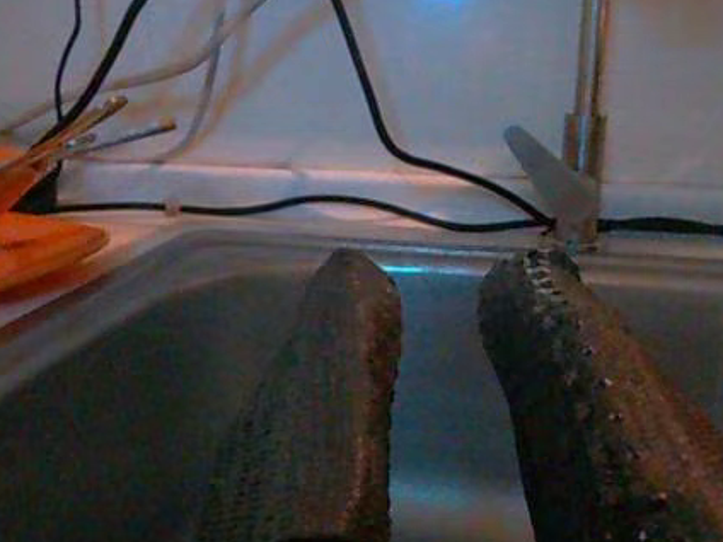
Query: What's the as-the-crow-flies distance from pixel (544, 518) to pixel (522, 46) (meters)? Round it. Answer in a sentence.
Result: As the crow flies, pixel (544, 518) to pixel (522, 46) is 0.43 meters.
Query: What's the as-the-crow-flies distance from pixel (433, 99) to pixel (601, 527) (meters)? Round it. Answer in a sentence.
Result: As the crow flies, pixel (433, 99) to pixel (601, 527) is 0.44 meters.
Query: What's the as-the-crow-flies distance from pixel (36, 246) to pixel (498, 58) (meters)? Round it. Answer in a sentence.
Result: As the crow flies, pixel (36, 246) to pixel (498, 58) is 0.32 meters.
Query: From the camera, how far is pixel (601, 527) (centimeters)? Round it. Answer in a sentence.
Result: Along the camera's viewing axis, pixel (601, 527) is 6 centimeters out.
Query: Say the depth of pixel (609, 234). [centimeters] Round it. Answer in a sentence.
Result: Along the camera's viewing axis, pixel (609, 234) is 47 centimeters out.
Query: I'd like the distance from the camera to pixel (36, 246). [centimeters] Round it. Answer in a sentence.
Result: The range from the camera to pixel (36, 246) is 40 centimeters.
